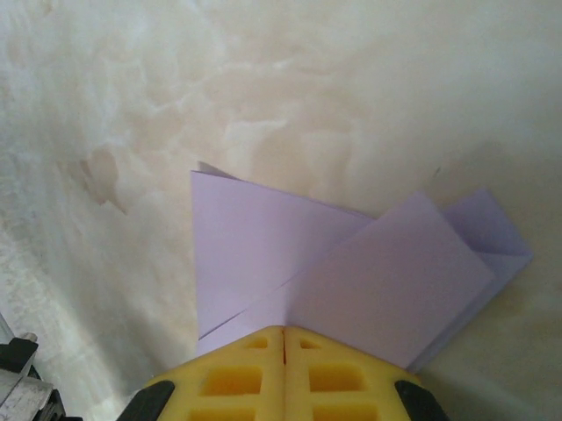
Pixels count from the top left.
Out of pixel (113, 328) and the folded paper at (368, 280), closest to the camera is the folded paper at (368, 280).
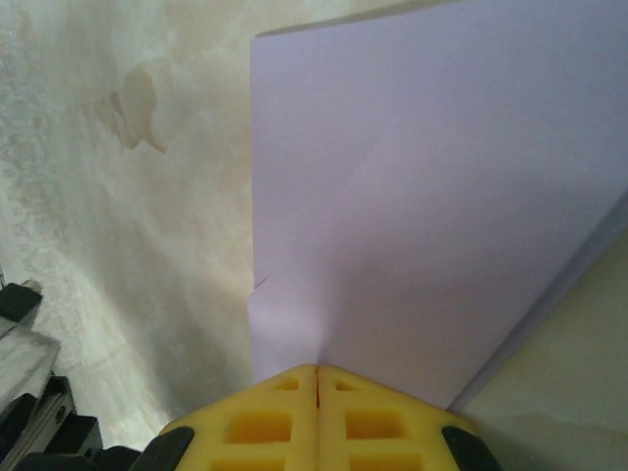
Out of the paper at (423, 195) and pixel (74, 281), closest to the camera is the paper at (423, 195).
